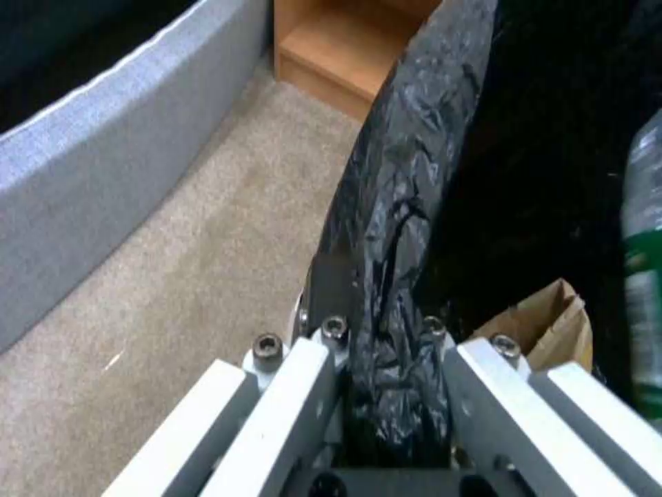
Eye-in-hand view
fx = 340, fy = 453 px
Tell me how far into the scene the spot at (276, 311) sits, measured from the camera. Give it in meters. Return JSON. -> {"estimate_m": 0.507}
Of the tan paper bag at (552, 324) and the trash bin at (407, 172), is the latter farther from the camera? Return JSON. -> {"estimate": false}
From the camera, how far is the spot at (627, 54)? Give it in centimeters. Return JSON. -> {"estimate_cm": 16.6}
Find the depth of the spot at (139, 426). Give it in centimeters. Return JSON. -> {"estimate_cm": 41.3}
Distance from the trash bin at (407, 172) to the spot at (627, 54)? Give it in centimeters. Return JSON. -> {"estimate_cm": 14.4}
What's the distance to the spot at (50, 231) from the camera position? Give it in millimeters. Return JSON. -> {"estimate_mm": 407}
